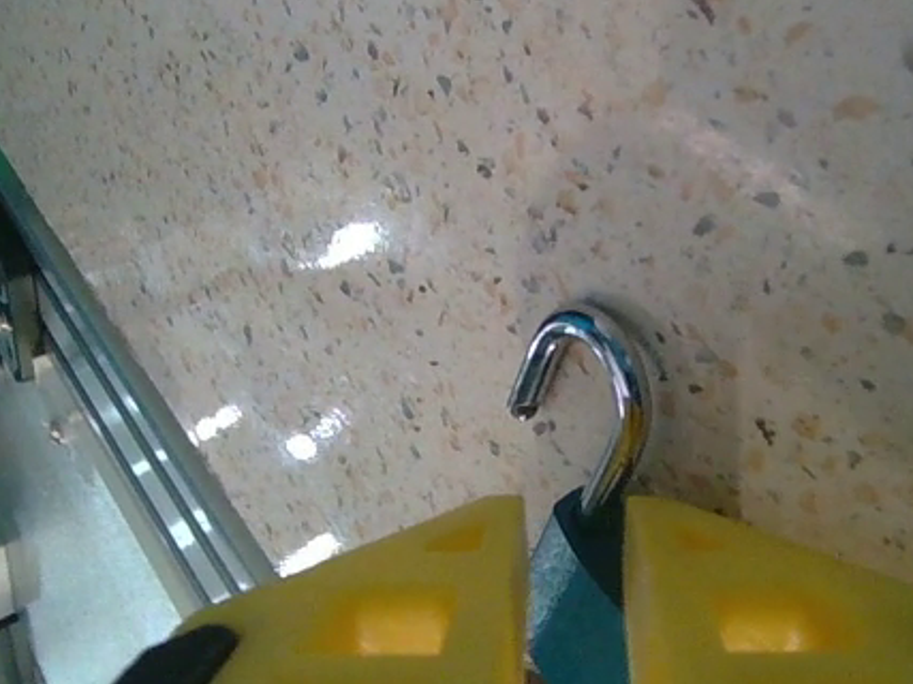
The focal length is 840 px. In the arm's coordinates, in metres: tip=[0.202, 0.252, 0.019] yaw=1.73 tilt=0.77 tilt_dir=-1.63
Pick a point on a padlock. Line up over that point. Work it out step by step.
Padlock: at (576, 635)
Spot straight below the gripper: (625, 503)
Gap right in the picture ≈ -0.001 m
Gap up in the picture ≈ -0.015 m
Picture right, in the arm's axes = (cos(yaw), sin(yaw)) = (cos(1.73), sin(1.73)) = (-0.159, 0.987)
Picture up, in the arm's axes = (-sin(yaw), cos(yaw)) = (-0.987, -0.159)
Move = gap right × picture right + gap up × picture up = -0.001 × (-0.159, 0.987) + (-0.015) × (-0.987, -0.159) = (0.015, 0.001) m
Target = tip + move = (0.202, 0.252) + (0.015, 0.001) = (0.217, 0.253) m
Distance to move = √(0.015² + 0.001²) = 0.015 m
Lined up before the move (within 0.02 m)? 0.015 < 0.02, so yes
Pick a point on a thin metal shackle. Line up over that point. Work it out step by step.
Thin metal shackle: at (582, 323)
Spot straight below the gripper: (625, 503)
Gap right in the picture ≈ -0.008 m
Gap up in the picture ≈ 0.021 m
Picture right, in the arm's axes = (cos(yaw), sin(yaw)) = (cos(1.73), sin(1.73)) = (-0.159, 0.987)
Picture up, in the arm's axes = (-sin(yaw), cos(yaw)) = (-0.987, -0.159)
Move = gap right × picture right + gap up × picture up = -0.008 × (-0.159, 0.987) + 0.021 × (-0.987, -0.159) = (-0.019, -0.011) m
Target = tip + move = (0.202, 0.252) + (-0.019, -0.011) = (0.183, 0.241) m
Distance to move = √((-0.019)² + (-0.011)²) = 0.022 m
Lined up before the move (within 0.02 m)? 0.022 ≥ 0.02, so no
